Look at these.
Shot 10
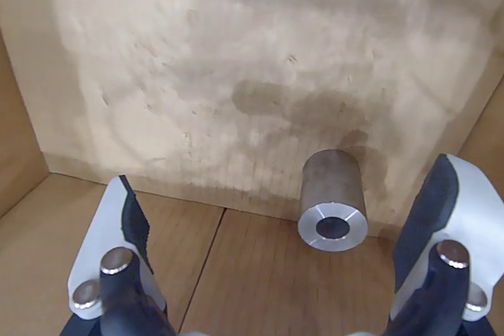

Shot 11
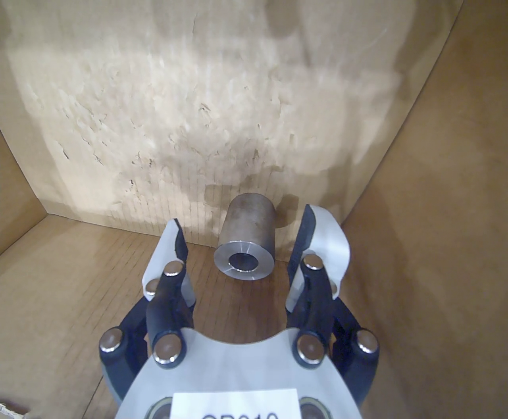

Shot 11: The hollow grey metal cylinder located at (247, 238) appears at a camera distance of 4.6 inches.
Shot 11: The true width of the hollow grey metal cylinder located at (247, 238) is 1.4 inches.
